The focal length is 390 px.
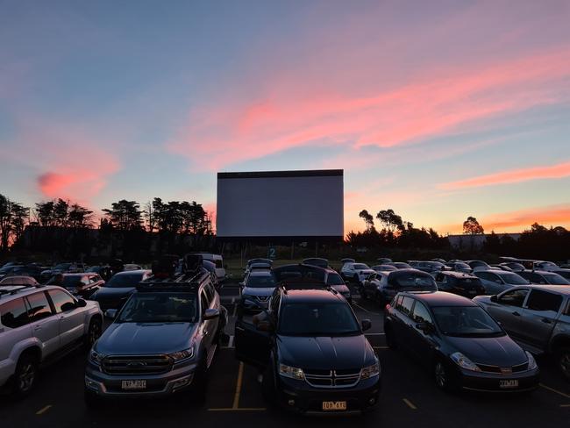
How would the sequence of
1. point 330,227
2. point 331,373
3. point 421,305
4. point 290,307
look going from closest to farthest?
point 331,373, point 290,307, point 421,305, point 330,227

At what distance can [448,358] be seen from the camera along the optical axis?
6.95 meters

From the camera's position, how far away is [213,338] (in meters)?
8.24

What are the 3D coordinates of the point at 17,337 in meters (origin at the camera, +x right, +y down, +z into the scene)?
(-4.48, 2.06, 6.59)

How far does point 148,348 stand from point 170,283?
204 cm

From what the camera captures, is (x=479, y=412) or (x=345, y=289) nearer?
(x=479, y=412)

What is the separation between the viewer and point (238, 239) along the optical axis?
1789 inches

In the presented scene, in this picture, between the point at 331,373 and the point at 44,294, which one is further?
the point at 44,294

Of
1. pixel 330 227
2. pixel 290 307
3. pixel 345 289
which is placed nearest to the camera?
pixel 290 307

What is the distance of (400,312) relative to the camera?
31.2ft

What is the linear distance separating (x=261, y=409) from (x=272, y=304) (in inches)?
87.3

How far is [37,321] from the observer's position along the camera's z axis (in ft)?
24.2

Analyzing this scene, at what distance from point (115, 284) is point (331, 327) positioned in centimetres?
1066

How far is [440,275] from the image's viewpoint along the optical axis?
18500 millimetres

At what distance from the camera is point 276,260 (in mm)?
57938

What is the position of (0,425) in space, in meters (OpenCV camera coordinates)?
(-4.13, 3.07, 5.72)

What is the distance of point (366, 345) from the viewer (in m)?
6.32

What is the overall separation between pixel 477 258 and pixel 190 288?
182 ft

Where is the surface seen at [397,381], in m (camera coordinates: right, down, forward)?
(2.18, 3.25, 7.64)

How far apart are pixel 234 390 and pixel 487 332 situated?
484cm

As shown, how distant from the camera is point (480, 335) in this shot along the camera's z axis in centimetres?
736

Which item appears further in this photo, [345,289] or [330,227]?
[330,227]

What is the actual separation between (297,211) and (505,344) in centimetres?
3747
